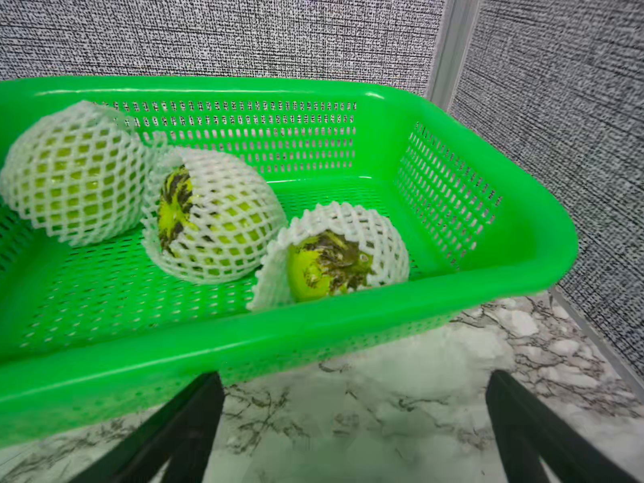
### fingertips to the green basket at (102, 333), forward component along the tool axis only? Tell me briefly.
2.6in from the fingertips.

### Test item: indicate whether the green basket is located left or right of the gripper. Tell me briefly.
For the green basket, it's left.

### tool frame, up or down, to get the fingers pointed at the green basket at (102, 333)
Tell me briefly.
The gripper should go down.

